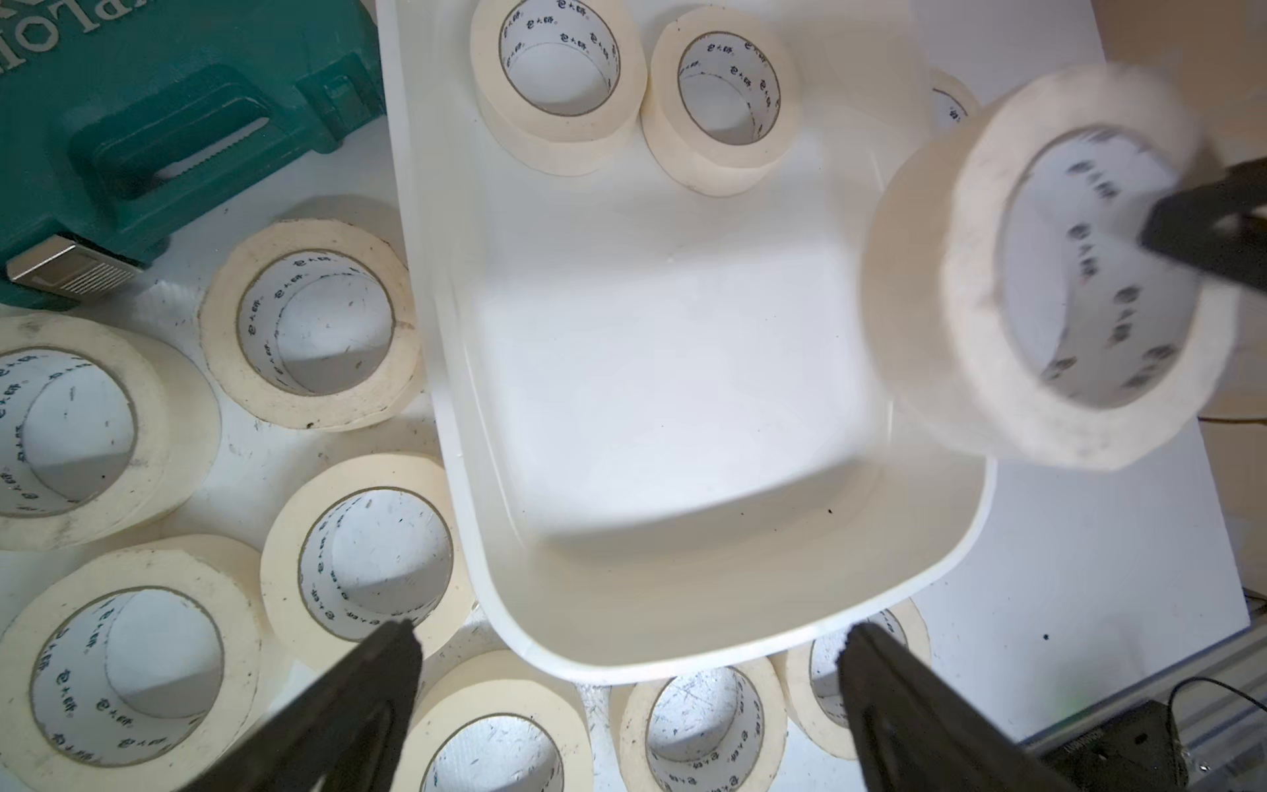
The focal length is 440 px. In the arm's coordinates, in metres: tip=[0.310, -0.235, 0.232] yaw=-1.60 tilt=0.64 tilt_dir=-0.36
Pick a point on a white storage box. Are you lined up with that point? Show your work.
White storage box: pixel (701, 493)
Spot straight below the gripper: (557, 517)
Gap right in the picture ≈ 0.105 m
Gap up in the picture ≈ 0.013 m
Picture right, in the arm's axes = (cos(yaw), sin(yaw)) = (cos(-1.60), sin(-1.60)) = (-0.029, -1.000)
Picture up, in the arm's axes = (-sin(yaw), cos(yaw)) = (1.000, -0.029)
Move = gap right × picture right + gap up × picture up = 0.105 × (-0.029, -1.000) + 0.013 × (1.000, -0.029) = (0.010, -0.105) m
Target = tip + move = (0.310, -0.235) + (0.010, -0.105) = (0.320, -0.340) m
Length of the move = √(0.010² + (-0.105)²) = 0.105 m
Lined up (within 0.02 m)? 0.105 ≥ 0.02, so no
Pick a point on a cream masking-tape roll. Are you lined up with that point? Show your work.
Cream masking-tape roll: pixel (310, 270)
Spot straight below the gripper: (557, 517)
Gap right in the picture ≈ -0.154 m
Gap up in the picture ≈ 0.146 m
Picture right, in the arm's axes = (cos(yaw), sin(yaw)) = (cos(-1.60), sin(-1.60)) = (-0.029, -1.000)
Picture up, in the arm's axes = (-sin(yaw), cos(yaw)) = (1.000, -0.029)
Move = gap right × picture right + gap up × picture up = -0.154 × (-0.029, -1.000) + 0.146 × (1.000, -0.029) = (0.150, 0.150) m
Target = tip + move = (0.310, -0.235) + (0.150, 0.150) = (0.460, -0.085) m
Length of the move = √(0.150² + 0.150²) = 0.212 m
Lined up (within 0.02 m)? 0.212 ≥ 0.02, so no
